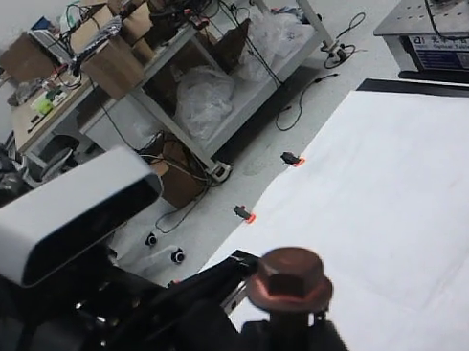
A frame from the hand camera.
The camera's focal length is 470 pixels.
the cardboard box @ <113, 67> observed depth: 2.20 m
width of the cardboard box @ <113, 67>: 0.22 m
